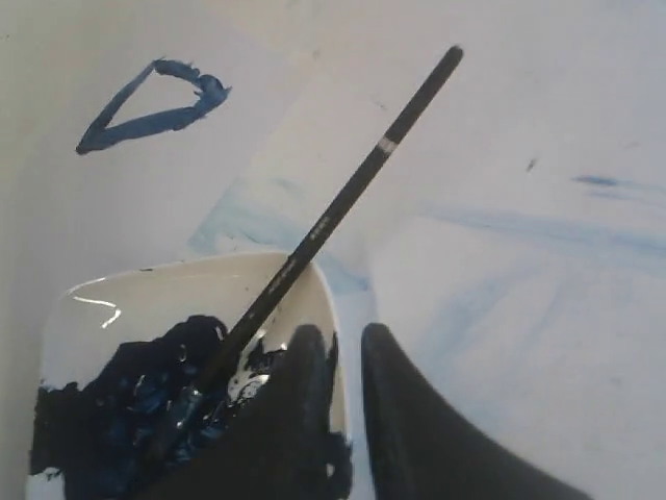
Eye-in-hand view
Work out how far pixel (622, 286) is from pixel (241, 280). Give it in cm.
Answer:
approx. 21.8 cm
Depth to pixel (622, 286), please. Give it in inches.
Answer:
approx. 10.2 in
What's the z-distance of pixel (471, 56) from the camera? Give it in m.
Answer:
approx. 0.322 m
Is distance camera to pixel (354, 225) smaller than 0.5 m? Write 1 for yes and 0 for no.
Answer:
1
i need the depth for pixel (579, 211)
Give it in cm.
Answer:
approx. 27.5 cm
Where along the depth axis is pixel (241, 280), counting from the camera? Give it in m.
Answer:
approx. 0.336 m
